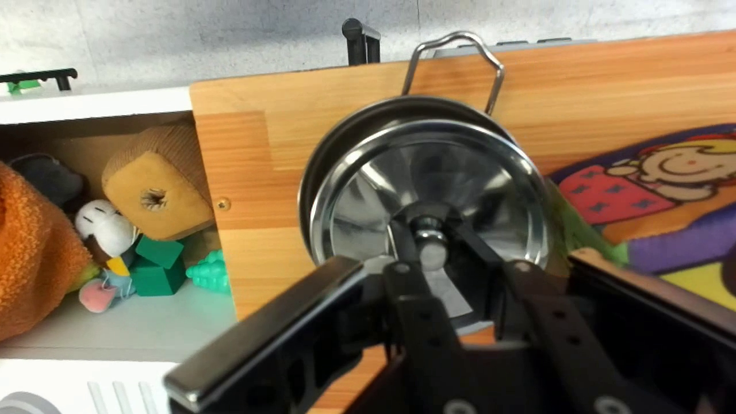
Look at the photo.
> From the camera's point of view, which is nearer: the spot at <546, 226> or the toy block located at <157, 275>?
Looks like the spot at <546, 226>.
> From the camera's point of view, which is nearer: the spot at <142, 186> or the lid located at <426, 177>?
Looks like the lid located at <426, 177>.
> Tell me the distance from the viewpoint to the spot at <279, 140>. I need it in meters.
Roughly 0.211 m.
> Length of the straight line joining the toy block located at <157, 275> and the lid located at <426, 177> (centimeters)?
Looks like 25.6 cm.
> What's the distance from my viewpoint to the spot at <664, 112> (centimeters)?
Approximately 19.2 cm.
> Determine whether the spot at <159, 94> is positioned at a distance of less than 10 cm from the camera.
no
